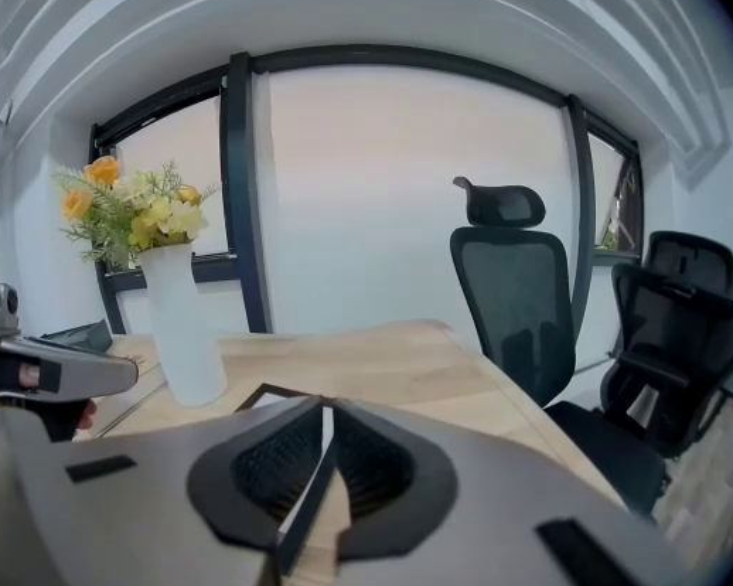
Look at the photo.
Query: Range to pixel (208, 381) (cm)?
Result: 24.3
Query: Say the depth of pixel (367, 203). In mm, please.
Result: 782
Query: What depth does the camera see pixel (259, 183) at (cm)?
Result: 70.9
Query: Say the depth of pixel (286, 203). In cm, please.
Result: 74.4
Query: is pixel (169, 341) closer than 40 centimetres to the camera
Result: Yes
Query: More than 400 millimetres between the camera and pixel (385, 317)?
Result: Yes
